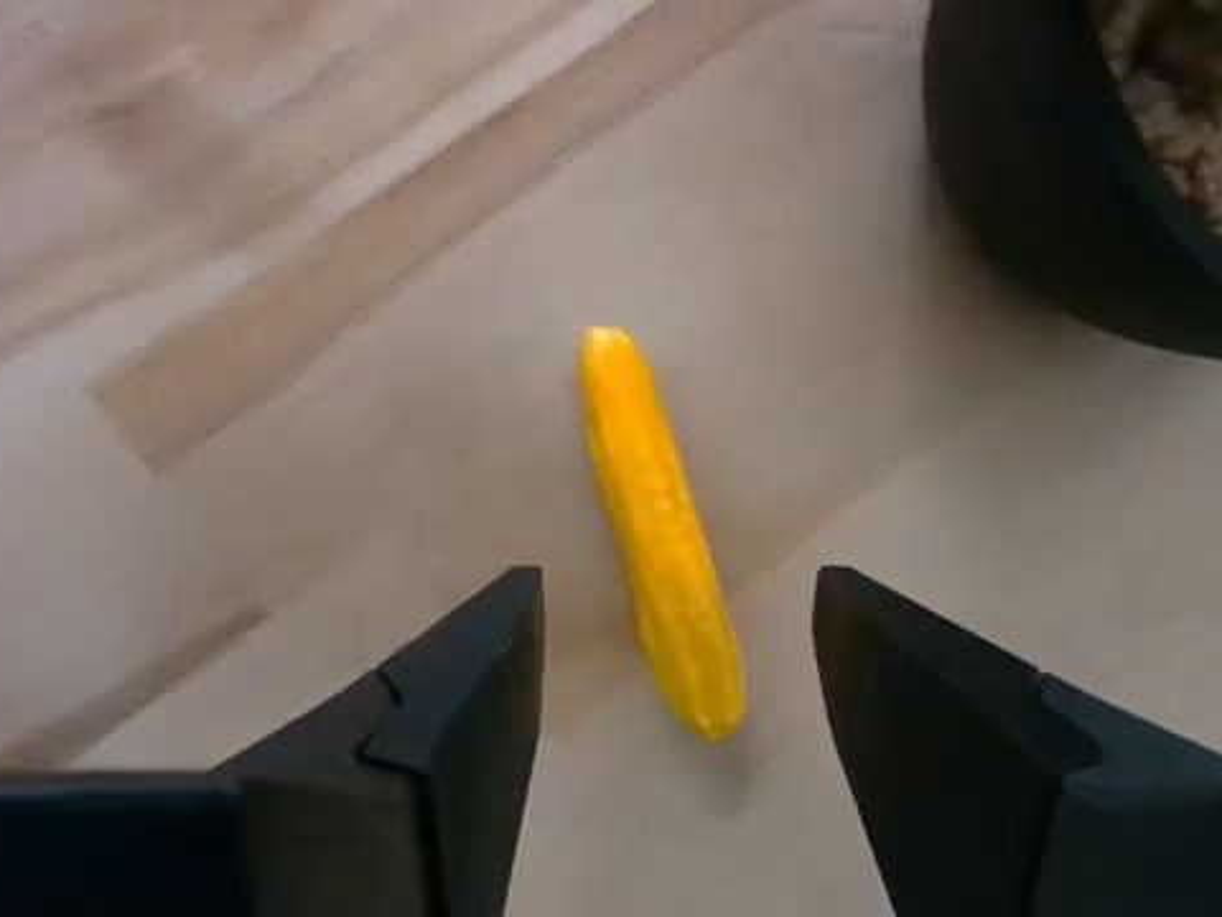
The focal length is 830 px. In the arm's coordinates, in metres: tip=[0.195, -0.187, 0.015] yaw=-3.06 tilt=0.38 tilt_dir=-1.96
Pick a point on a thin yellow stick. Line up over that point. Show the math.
Thin yellow stick: pixel (660, 531)
Spot straight below the gripper: (663, 587)
Error right in the picture ≈ -0.001 m
Error up in the picture ≈ 0.009 m
Picture right, in the arm's axes = (cos(yaw), sin(yaw)) = (cos(-3.06), sin(-3.06)) = (-0.997, -0.082)
Picture up, in the arm's axes = (-sin(yaw), cos(yaw)) = (0.082, -0.997)
Move = error right · picture right + error up · picture up = -0.001 · (-0.997, -0.082) + 0.009 · (0.082, -0.997) = (0.002, -0.009) m
New position = tip + move = (0.195, -0.187) + (0.002, -0.009) = (0.197, -0.196) m
Length of the move = √(0.002² + (-0.009)²) = 0.009 m
Lined up before the move (within 0.02 m)? 0.009 < 0.02, so yes
